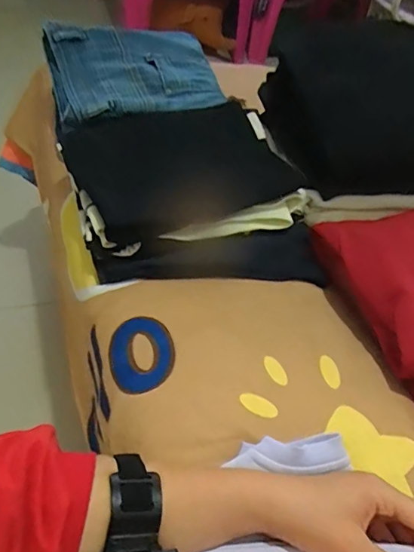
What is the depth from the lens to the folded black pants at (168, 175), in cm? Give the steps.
Edges: (61, 142), (304, 185)
Real span parallel to the image plane: about 31.5 cm
Span in the image = sqrt((304 - 61)^2 + (185 - 142)^2) = 247 px
Focal length: about 480 px
Distance from the camera = focal length * real span / span in the image = 480 * 31.5 / 247 = 61.2 cm
